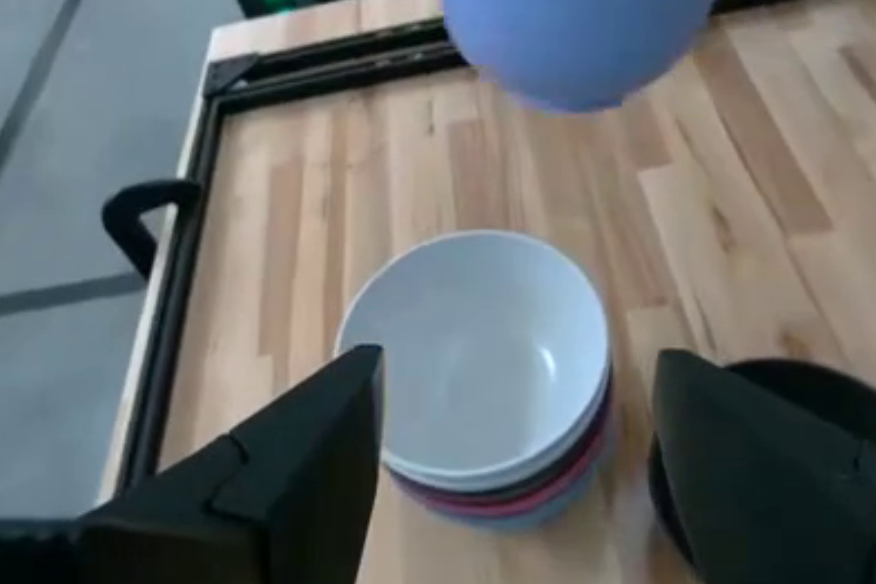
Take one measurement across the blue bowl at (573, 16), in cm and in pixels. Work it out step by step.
Real span ≈ 13.0 cm
Opposite edges: (446, 24), (703, 24)
Apparent span = 703 - 446 = 257 px
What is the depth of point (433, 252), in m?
0.443
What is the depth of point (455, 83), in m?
0.773
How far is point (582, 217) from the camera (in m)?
0.622
